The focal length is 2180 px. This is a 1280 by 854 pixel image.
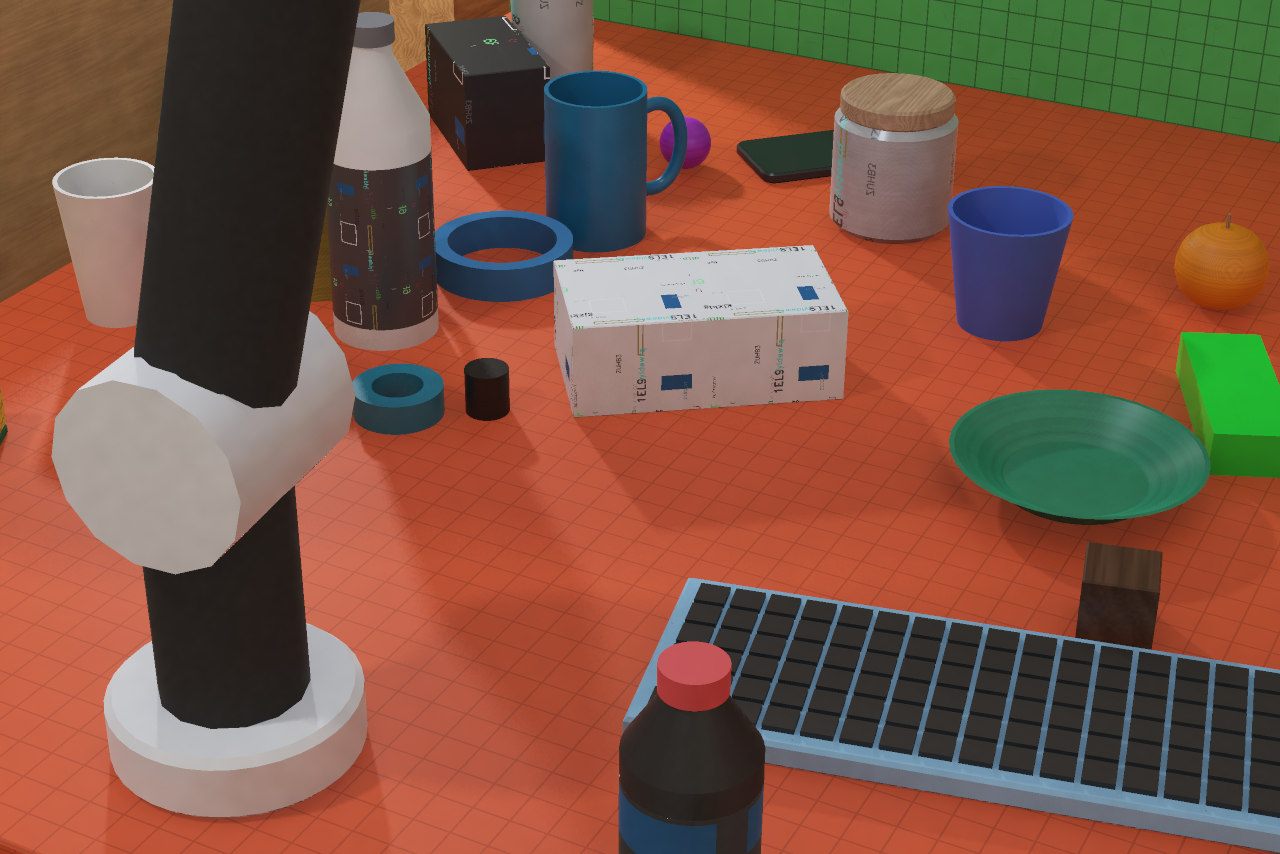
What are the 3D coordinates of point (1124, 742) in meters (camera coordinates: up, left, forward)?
(-0.151, -0.232, 1.044)

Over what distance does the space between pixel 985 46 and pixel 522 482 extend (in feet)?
2.422

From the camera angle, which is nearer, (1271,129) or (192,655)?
(192,655)

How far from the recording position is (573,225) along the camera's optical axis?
1.545 meters

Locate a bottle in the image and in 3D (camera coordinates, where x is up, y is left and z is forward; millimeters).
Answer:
(382,202), at (141, 161, 1367)

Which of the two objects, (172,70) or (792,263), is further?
(792,263)

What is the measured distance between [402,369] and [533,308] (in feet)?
0.481

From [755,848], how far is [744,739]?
5.4 cm

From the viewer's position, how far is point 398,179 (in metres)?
1.363

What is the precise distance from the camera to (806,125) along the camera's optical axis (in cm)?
176.5

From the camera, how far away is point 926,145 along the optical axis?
1528mm

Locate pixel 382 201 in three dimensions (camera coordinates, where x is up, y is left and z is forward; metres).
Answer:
(0.141, 0.161, 1.366)

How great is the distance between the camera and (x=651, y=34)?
6.401ft

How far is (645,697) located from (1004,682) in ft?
0.584

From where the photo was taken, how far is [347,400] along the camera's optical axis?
0.994m

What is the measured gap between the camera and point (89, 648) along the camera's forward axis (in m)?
1.128

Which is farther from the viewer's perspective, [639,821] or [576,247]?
[576,247]

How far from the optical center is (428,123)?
4.499ft
